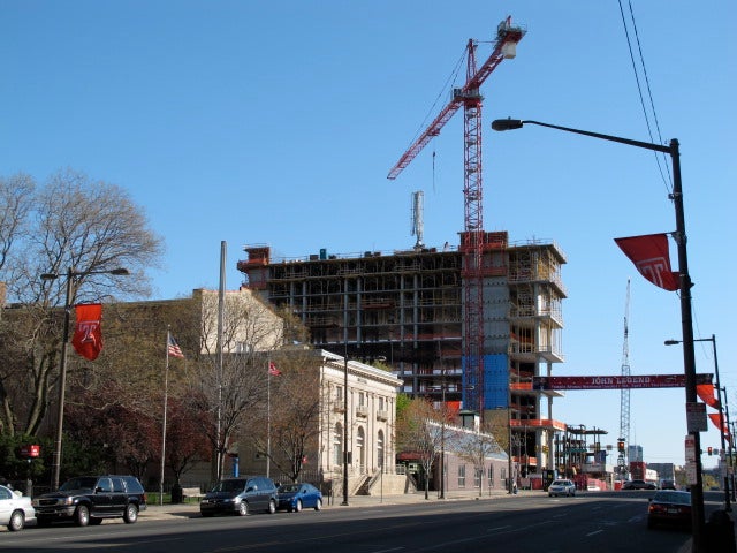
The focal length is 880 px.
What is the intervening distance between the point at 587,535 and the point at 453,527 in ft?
15.9

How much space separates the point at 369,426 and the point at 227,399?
31.0 metres

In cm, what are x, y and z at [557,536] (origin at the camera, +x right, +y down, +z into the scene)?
(604, 829, 2803)

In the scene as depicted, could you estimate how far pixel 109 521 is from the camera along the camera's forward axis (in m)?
34.1

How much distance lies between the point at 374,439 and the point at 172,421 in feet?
78.8

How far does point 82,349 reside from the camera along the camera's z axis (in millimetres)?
32812

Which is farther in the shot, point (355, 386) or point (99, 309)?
point (355, 386)

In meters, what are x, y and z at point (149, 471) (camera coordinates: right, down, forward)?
(-17.31, 15.40, 69.31)

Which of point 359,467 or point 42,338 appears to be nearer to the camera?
point 42,338

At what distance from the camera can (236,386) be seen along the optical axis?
4819 centimetres

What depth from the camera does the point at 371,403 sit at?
78188 mm

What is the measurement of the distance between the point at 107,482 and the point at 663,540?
19372 mm

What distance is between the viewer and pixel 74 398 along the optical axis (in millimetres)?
54000

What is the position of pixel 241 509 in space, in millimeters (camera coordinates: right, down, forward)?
(-5681, 10411, 39219)

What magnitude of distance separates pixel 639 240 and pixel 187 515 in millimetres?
28145

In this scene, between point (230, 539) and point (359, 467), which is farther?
point (359, 467)

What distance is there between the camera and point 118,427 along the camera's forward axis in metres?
57.9

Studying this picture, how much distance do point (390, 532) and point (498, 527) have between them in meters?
6.59

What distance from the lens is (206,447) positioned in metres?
61.8

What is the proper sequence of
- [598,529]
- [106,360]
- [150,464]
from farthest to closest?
[150,464] → [106,360] → [598,529]

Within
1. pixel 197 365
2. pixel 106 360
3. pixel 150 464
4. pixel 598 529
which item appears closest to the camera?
pixel 598 529

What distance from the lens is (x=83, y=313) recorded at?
33.2 meters

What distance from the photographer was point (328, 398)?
62.0 m
